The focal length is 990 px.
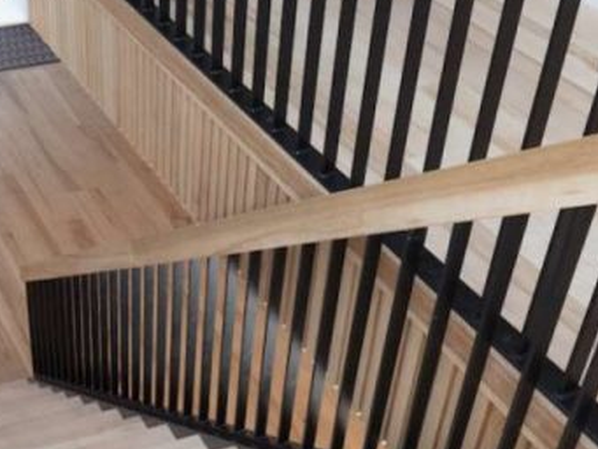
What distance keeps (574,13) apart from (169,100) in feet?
5.91

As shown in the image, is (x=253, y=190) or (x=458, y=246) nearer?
(x=458, y=246)

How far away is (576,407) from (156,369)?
1.70 meters

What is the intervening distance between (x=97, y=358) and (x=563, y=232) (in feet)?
7.96

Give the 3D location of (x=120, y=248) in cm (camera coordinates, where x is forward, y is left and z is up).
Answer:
(277, 51, -7)

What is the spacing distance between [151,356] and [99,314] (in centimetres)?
44

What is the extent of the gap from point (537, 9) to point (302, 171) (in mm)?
1226

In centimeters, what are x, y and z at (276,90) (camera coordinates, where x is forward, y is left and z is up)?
(251, 6, 34)

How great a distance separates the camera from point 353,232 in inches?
65.8

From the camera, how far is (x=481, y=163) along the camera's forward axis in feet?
4.41

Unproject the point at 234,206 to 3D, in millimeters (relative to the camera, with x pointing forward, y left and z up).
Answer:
(2850, 190, 54)

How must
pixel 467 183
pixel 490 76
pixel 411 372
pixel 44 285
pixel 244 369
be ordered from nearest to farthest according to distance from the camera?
pixel 467 183 → pixel 490 76 → pixel 411 372 → pixel 244 369 → pixel 44 285

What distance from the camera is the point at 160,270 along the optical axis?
8.94ft

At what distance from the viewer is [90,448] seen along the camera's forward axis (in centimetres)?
291

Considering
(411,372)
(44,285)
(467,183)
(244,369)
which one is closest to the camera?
(467,183)

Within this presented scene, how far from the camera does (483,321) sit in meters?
1.76

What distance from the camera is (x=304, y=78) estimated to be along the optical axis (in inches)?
93.5

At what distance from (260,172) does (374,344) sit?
617mm

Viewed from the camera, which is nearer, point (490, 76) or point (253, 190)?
point (490, 76)

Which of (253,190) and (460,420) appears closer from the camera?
(460,420)

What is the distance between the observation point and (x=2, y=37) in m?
8.23

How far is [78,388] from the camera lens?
4.06 meters

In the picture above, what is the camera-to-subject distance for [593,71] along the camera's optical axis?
9.37 feet
